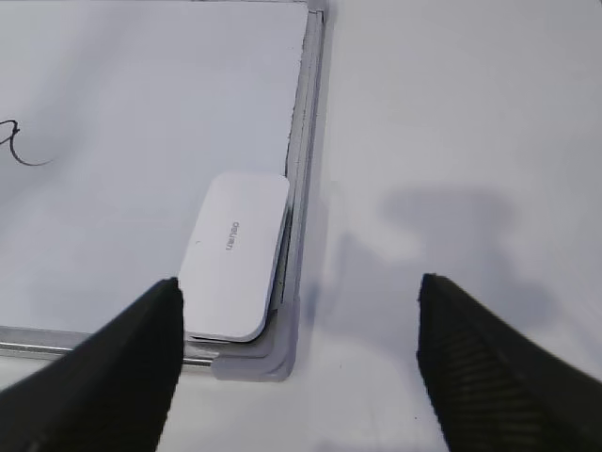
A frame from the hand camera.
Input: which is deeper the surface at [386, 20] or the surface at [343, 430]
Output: the surface at [386, 20]
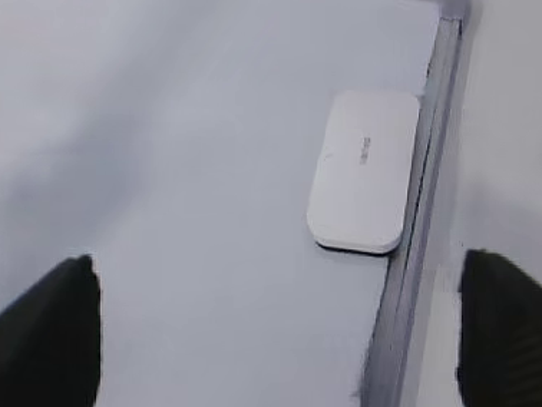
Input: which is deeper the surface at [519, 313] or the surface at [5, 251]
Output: the surface at [5, 251]
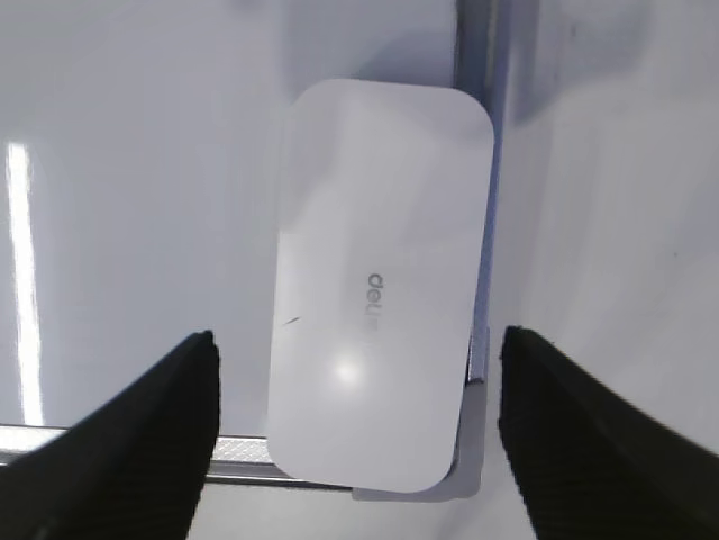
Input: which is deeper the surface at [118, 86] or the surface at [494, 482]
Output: the surface at [494, 482]
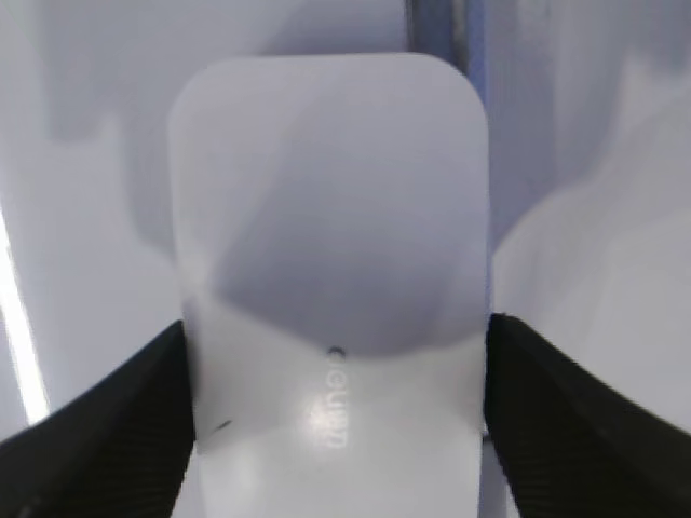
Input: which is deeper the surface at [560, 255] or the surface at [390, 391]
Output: the surface at [560, 255]
